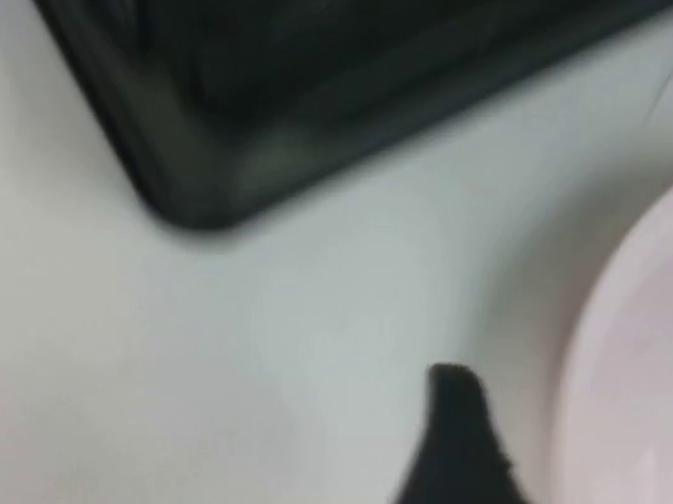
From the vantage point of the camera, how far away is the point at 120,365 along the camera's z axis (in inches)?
8.52

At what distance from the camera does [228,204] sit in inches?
8.92

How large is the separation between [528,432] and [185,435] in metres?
0.102

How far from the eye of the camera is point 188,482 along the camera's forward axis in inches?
8.27

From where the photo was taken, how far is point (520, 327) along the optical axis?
0.242 meters

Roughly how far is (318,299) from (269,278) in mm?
16

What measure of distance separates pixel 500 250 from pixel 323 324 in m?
0.065

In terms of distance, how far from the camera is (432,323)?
0.783 feet

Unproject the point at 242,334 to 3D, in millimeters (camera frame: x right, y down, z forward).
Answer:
(-28, 25, 225)

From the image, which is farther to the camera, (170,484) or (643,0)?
(643,0)

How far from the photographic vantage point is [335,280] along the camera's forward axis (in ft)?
0.776

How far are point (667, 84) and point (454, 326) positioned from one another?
0.418 feet

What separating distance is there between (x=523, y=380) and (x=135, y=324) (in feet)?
0.389

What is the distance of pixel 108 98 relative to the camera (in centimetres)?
23.0

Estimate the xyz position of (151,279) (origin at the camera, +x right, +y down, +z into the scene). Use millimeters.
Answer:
(-54, 8, 225)

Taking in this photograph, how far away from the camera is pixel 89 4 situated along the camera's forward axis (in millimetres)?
220

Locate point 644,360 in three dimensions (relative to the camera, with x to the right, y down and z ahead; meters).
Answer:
(0.098, 0.034, 0.241)

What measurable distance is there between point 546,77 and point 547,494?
0.147 metres

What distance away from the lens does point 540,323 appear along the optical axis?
24.4 centimetres
